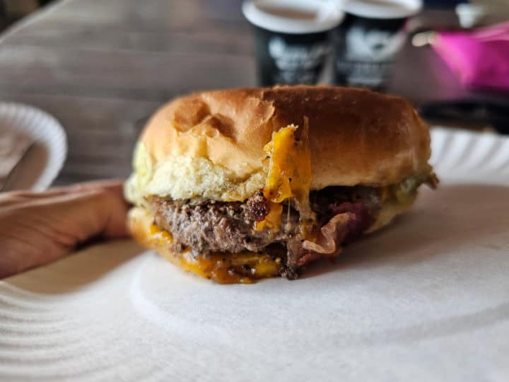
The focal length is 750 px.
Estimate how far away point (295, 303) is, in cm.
25.4
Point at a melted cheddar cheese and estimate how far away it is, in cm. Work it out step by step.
Location: (286, 174)
Edges: (278, 228), (293, 126)
Apparent size = √((293 - 278)² + (228 - 126)²) = 103 px
Actual size ≈ 3.5 cm
Distance = focal length × actual size / apparent size = 750 × 3.5 / 103 = 25.5 cm
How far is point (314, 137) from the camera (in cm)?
26.3
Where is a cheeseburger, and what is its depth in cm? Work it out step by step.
Location: (273, 177)
Edges: (129, 200), (428, 147)
Apparent size = √((428 - 129)² + (200 - 147)²) = 304 px
Actual size ≈ 11.0 cm
Distance = focal length × actual size / apparent size = 750 × 11.0 / 304 = 27.1 cm
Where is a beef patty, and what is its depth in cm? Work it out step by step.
Location: (243, 218)
Edges: (160, 226), (379, 207)
Apparent size = √((379 - 160)² + (226 - 207)²) = 220 px
Actual size ≈ 7.8 cm
Distance = focal length × actual size / apparent size = 750 × 7.8 / 220 = 26.6 cm
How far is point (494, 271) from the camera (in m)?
0.26
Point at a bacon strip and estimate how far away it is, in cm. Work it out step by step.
Location: (336, 231)
Edges: (297, 264), (365, 207)
Apparent size = √((365 - 297)² + (264 - 207)²) = 89 px
Actual size ≈ 3.2 cm
Distance = focal length × actual size / apparent size = 750 × 3.2 / 89 = 27.0 cm
